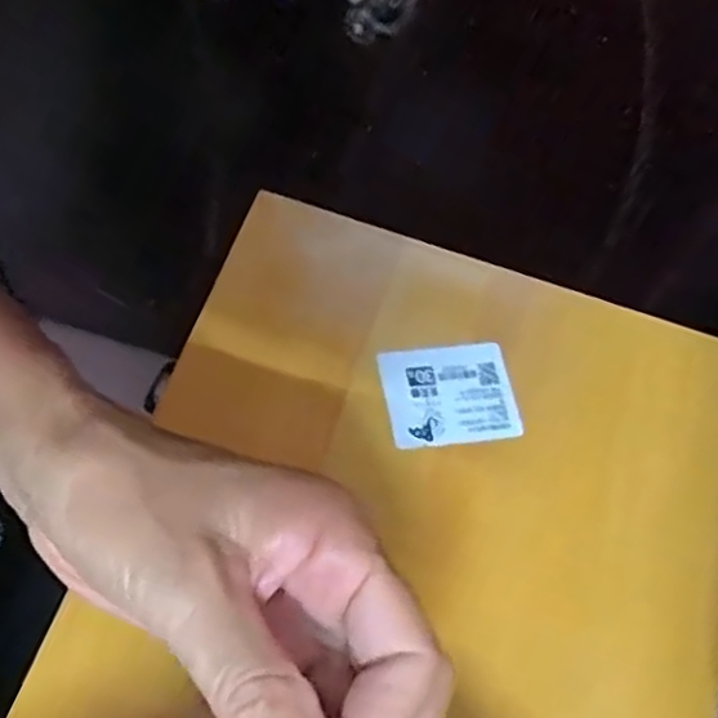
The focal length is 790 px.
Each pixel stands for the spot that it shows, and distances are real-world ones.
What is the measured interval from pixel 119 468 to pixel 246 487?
0.032 metres

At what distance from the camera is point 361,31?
491mm

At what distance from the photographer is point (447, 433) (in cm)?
35.5

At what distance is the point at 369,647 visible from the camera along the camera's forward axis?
18.8 centimetres

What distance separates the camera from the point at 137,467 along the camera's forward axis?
19.4 centimetres

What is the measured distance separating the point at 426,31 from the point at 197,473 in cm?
36.6

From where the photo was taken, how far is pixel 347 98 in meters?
0.519

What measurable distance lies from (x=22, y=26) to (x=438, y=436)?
1.209 ft

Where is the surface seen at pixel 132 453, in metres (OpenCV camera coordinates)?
(-0.057, 0.024, 0.197)

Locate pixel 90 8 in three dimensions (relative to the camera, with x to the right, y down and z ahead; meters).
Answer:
(-0.162, -0.207, 0.500)

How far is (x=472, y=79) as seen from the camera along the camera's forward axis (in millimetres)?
491

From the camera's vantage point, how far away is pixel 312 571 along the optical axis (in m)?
0.193

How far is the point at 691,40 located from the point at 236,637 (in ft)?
1.314

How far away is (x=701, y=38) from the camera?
17.10 inches

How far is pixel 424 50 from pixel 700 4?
0.148 m

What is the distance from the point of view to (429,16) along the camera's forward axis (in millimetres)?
473

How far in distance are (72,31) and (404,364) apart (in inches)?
12.38

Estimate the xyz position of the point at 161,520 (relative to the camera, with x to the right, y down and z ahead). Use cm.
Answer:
(-4.7, 3.9, 18.6)
